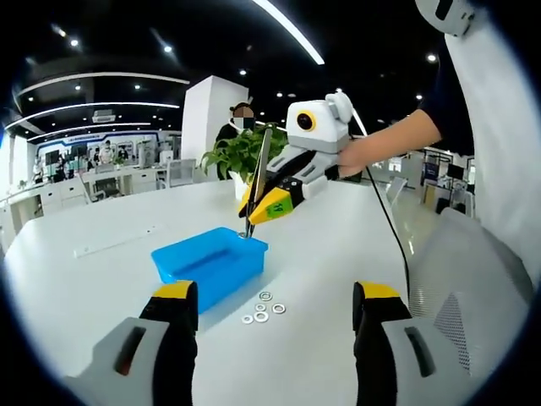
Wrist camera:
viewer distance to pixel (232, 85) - 3.07 m
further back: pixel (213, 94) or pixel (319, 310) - pixel (213, 94)
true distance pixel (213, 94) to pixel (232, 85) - 0.55 m
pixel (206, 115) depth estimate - 2.87 m
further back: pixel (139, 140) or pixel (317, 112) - pixel (139, 140)
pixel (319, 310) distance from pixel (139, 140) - 6.65 m
